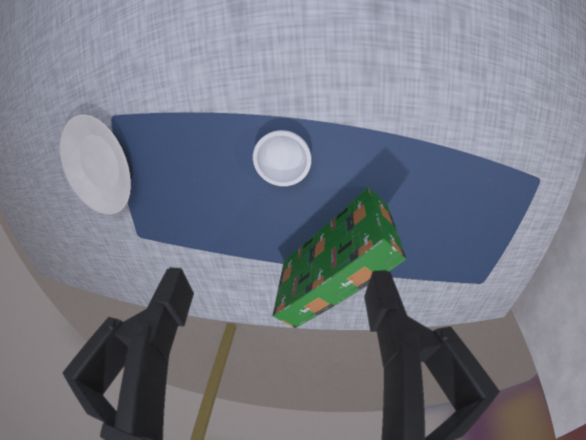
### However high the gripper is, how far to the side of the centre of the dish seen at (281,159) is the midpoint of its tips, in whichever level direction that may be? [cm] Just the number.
2.8

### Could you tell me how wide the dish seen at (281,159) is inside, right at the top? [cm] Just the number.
5.3

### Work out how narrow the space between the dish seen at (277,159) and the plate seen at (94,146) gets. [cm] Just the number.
17.6

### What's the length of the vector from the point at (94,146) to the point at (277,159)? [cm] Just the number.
27.9

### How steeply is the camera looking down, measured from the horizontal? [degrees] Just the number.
55

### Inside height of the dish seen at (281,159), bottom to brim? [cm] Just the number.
1.7

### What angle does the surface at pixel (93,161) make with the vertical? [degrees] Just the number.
90

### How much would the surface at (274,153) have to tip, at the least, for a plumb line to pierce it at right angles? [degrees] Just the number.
0

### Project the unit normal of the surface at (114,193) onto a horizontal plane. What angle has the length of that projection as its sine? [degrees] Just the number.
26

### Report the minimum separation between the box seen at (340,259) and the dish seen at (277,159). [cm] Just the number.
6.7

